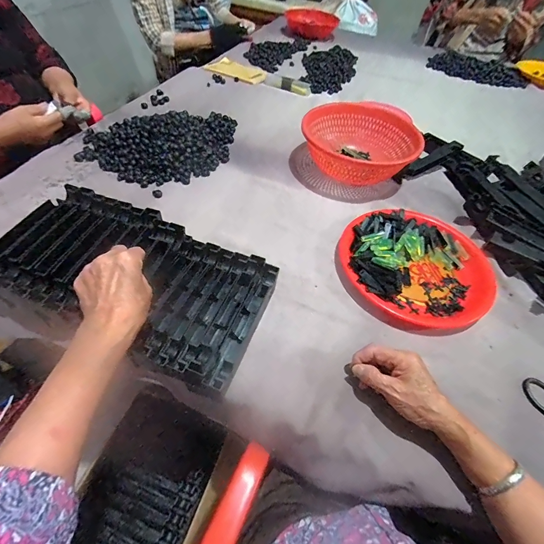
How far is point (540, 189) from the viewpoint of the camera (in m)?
0.692

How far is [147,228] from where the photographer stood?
458 millimetres

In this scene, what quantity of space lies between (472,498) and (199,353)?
0.352 meters

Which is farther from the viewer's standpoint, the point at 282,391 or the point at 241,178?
the point at 241,178

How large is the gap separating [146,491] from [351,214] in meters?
0.680

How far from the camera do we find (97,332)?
0.307m

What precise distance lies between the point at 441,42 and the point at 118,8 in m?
1.553

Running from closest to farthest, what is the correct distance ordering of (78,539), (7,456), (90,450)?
(7,456), (78,539), (90,450)

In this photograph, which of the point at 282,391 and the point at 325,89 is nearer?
the point at 282,391

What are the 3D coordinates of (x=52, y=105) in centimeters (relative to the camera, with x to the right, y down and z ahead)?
(-51.4, -39.1, 73.9)

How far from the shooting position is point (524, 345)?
0.491 metres

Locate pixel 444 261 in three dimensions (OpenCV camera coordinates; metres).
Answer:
(0.318, -0.019, 0.581)

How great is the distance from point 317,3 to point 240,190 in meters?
2.058

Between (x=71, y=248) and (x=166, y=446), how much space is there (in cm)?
45.3

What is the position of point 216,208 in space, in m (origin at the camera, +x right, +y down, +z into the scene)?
(-0.114, -0.130, 0.643)

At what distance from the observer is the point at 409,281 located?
54.8cm

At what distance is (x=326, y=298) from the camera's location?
1.702ft

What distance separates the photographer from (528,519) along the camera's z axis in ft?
1.027

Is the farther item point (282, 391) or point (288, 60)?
point (288, 60)

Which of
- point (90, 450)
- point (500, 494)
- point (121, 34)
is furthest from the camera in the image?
point (121, 34)

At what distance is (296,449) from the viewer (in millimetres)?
408

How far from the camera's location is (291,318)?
0.496m

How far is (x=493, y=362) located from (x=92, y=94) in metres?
2.037
